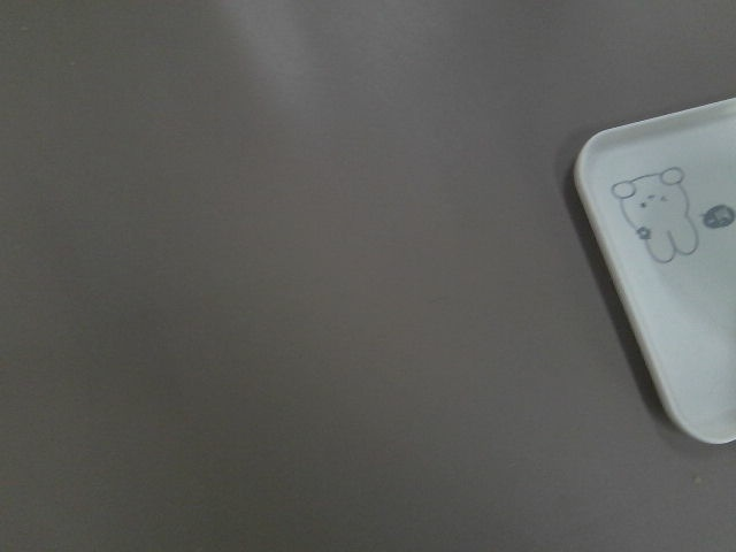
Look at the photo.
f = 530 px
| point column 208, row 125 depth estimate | 34.4 centimeters |
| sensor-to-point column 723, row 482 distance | 35.5 centimeters |
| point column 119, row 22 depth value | 34.6 centimeters |
